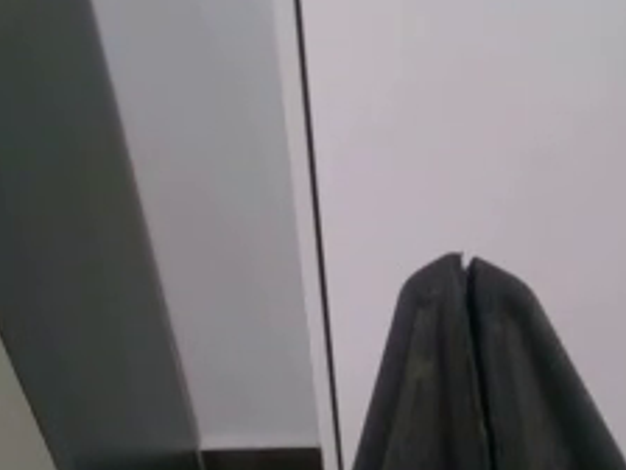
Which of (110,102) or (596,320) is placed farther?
(110,102)

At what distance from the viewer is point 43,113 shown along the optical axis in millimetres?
670

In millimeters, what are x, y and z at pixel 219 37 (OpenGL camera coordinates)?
(-78, 163, -803)

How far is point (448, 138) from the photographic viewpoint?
1.638 feet

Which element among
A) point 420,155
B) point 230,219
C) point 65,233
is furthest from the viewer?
point 230,219

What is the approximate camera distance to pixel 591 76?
47.4cm

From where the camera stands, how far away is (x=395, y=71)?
0.48 meters

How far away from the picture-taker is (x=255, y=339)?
1009 millimetres

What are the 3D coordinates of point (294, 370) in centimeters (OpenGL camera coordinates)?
(-2.1, -15.3, -103.2)

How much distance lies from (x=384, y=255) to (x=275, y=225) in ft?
1.19

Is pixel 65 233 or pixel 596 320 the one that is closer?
pixel 596 320

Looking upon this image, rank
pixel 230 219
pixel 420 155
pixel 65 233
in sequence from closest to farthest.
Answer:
pixel 420 155
pixel 65 233
pixel 230 219

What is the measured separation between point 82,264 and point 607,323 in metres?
0.40

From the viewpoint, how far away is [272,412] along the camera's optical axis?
108.4 cm

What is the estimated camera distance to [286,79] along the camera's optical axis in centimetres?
48.0

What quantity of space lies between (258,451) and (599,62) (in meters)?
0.76

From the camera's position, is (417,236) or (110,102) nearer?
(417,236)

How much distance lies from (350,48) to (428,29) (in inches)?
1.56

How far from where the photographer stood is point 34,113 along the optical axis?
25.66 inches

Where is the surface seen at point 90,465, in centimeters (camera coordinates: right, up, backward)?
(-17.4, -18.2, -72.6)

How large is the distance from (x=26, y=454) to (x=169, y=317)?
327mm

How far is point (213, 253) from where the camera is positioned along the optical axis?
3.081ft

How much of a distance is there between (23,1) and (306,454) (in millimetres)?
645
